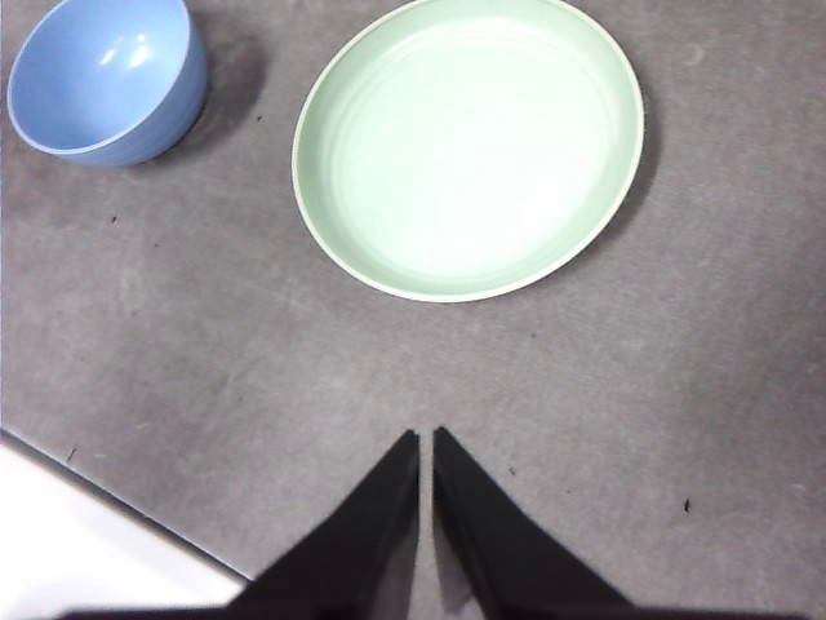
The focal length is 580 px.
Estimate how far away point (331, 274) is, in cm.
35.6
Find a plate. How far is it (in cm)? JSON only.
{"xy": [467, 145], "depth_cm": 35.9}
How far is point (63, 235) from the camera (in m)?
0.413
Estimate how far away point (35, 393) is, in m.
0.379
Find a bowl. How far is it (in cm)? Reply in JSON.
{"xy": [110, 78], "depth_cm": 43.2}
